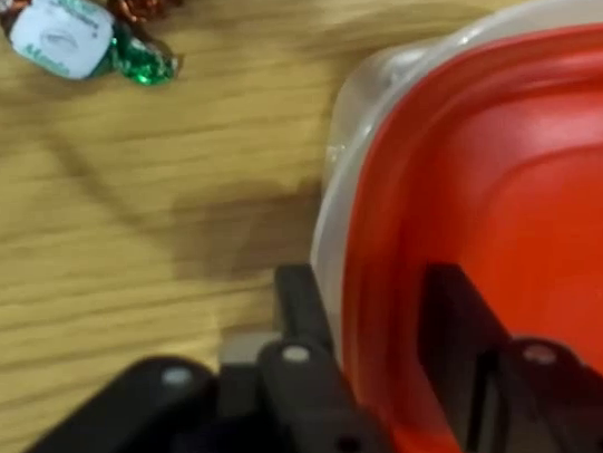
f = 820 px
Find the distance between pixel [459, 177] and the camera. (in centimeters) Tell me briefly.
Looking through the camera, pixel [459, 177] is about 17.1 centimeters away.
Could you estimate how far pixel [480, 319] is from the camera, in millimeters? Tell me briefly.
The distance between the lens and pixel [480, 319] is 148 millimeters.
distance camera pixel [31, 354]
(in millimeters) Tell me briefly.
In camera coordinates, pixel [31, 354] has a depth of 242 millimeters.
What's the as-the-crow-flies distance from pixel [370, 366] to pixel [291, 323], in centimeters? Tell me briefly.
Pixel [291, 323] lies at a distance from pixel [370, 366] of about 4.5 centimeters.
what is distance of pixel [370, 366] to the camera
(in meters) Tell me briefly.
The depth of pixel [370, 366] is 0.182 meters.
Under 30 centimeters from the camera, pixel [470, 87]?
yes
